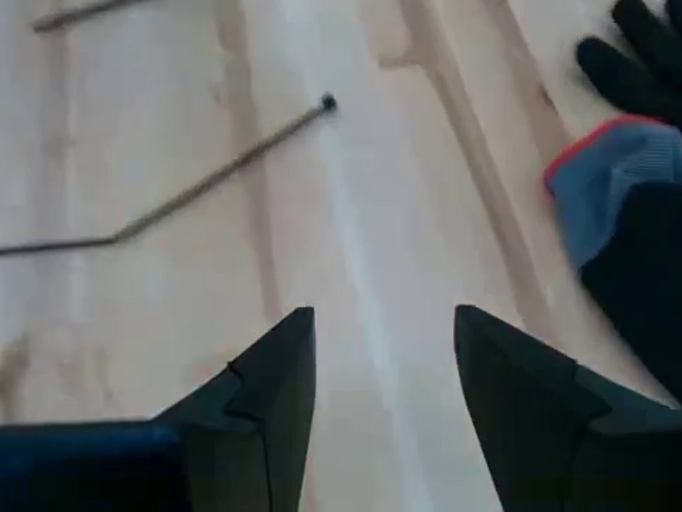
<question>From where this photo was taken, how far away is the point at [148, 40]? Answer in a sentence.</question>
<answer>The depth of the point at [148, 40] is 276 mm.</answer>
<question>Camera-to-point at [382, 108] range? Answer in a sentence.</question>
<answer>The point at [382, 108] appears at a camera distance of 256 mm.</answer>
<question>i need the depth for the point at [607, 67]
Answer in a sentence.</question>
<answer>The distance between the lens and the point at [607, 67] is 245 mm.</answer>
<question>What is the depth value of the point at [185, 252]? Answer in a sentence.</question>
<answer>From where the picture was taken, the point at [185, 252] is about 232 mm away.</answer>
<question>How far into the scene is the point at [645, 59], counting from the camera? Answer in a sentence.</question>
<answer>The range from the camera to the point at [645, 59] is 248 mm.</answer>
